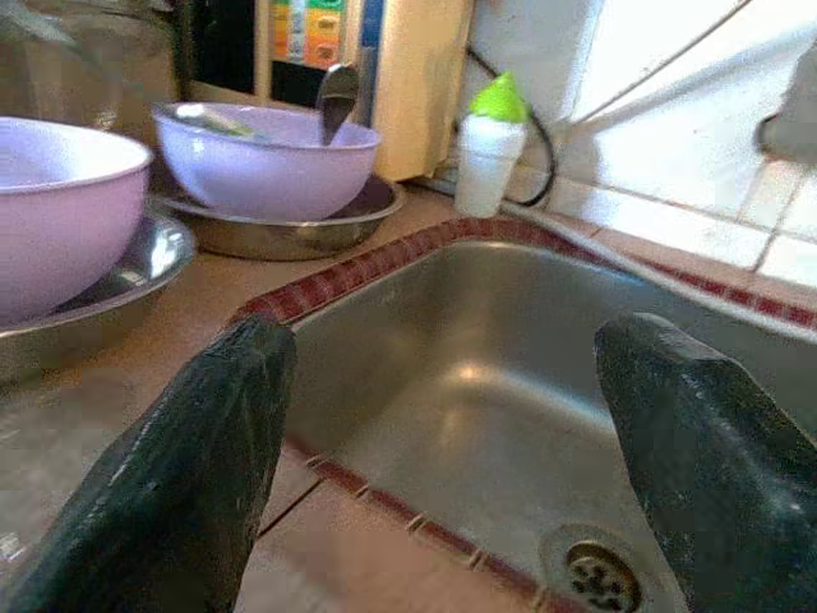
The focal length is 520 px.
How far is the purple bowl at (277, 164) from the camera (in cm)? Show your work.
Physical size: about 12.6 cm
Edge pixels: (162, 150), (368, 176)
Apparent size = sqrt((368 - 162)^2 + (176 - 150)^2) = 208 px
Distance from the camera = focal length * physical size / apparent size = 520 * 12.6 / 208 = 31.5 cm
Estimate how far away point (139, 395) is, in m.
0.181
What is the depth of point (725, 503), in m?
0.063
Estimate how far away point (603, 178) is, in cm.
48.1
